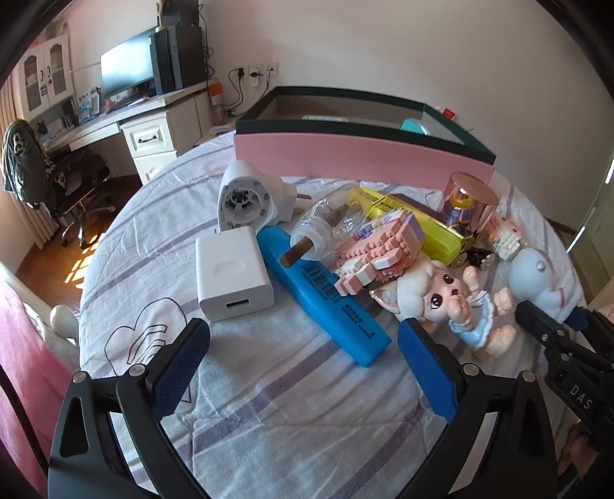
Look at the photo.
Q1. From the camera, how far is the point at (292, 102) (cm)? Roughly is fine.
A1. 35cm.

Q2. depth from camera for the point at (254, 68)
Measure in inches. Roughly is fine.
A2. 39in.

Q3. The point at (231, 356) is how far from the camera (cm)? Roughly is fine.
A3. 10cm.

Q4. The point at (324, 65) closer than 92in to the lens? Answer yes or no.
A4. Yes.

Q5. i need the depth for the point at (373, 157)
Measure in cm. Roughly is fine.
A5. 20cm.

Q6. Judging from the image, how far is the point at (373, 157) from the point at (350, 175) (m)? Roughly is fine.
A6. 0.03m.

